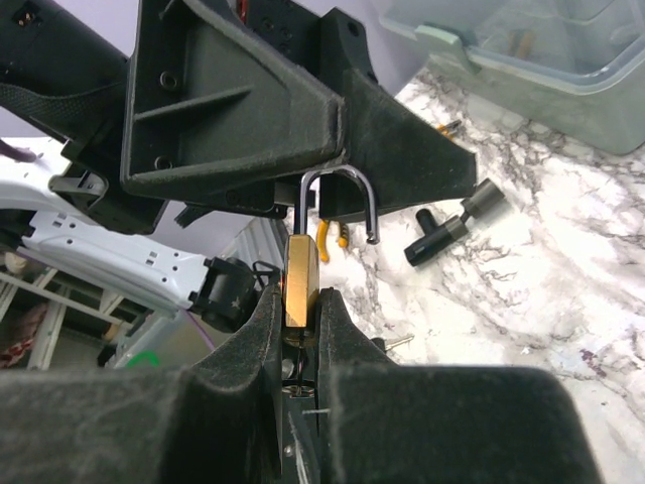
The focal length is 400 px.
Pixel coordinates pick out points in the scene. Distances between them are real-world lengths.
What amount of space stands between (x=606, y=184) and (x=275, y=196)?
1.152 ft

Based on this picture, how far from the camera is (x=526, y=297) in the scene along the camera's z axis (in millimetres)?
369

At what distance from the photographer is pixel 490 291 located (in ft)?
1.301

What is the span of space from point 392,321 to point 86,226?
0.368 m

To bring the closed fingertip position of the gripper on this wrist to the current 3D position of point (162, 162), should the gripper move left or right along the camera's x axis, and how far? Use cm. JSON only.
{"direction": "left", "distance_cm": 5.0}

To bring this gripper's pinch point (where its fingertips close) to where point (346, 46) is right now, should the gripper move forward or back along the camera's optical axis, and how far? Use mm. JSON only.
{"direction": "forward", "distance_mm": 26}

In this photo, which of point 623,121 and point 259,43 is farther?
point 623,121

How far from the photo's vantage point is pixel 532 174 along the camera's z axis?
429 mm

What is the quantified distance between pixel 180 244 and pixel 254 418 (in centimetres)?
80.2

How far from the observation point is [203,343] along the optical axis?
712mm

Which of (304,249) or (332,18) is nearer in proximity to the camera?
(304,249)

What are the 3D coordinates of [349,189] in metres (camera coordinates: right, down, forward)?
(0.010, -0.023, 0.165)

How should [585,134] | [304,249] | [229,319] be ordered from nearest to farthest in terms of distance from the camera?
1. [304,249]
2. [585,134]
3. [229,319]

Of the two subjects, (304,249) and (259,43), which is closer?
(259,43)

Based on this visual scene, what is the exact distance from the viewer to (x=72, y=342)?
102.67 inches

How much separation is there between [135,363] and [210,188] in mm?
878

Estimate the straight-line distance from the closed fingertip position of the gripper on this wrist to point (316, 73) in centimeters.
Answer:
10.7

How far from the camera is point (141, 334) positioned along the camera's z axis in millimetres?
912

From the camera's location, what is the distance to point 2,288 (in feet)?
7.340

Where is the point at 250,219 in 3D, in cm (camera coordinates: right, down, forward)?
(-15.7, -5.3, 83.0)

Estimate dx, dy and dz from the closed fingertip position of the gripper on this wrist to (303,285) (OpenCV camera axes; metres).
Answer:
(-0.001, -0.007, -0.026)

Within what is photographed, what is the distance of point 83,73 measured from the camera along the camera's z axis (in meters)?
0.190

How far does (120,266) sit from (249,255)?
1.055 feet

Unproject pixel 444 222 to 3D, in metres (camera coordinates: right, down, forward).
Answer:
(0.137, -0.026, 0.453)

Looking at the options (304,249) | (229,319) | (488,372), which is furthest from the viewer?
(229,319)

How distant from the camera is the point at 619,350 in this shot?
0.302 m

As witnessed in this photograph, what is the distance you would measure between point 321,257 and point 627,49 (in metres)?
0.421
